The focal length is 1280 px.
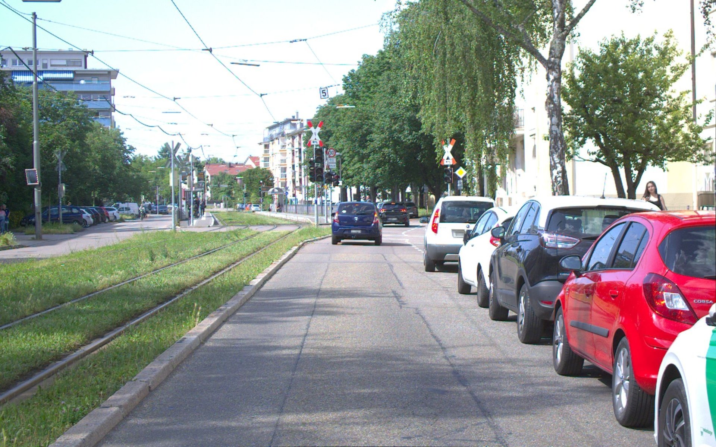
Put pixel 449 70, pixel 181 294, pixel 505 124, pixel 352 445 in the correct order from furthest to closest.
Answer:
pixel 505 124, pixel 449 70, pixel 181 294, pixel 352 445

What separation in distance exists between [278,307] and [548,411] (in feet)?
30.1

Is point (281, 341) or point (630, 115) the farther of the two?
point (630, 115)

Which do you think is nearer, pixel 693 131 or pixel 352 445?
pixel 352 445

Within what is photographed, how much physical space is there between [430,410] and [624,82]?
1371 inches

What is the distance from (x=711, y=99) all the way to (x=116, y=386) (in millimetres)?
42260

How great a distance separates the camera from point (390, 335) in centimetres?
1430

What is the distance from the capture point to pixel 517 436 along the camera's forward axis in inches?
328

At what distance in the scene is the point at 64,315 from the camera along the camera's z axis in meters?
16.4

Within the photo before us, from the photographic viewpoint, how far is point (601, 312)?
32.1ft

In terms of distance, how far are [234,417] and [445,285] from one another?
14432 mm

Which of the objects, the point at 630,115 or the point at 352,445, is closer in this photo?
the point at 352,445

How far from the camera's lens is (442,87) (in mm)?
41630

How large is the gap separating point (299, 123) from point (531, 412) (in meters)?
52.6

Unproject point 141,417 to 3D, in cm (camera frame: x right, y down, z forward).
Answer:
(-148, 136, 881)

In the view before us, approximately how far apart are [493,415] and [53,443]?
327cm

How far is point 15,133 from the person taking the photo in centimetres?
7147

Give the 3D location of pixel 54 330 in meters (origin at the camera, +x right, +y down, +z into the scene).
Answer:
(-3.37, 1.24, 14.30)

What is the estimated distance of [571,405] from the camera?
377 inches

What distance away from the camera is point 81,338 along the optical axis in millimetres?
13440

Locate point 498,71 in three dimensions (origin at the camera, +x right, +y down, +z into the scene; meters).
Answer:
(4.37, -4.51, 39.21)

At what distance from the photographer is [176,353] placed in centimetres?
1205

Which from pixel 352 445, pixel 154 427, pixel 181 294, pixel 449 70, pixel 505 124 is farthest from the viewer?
pixel 505 124
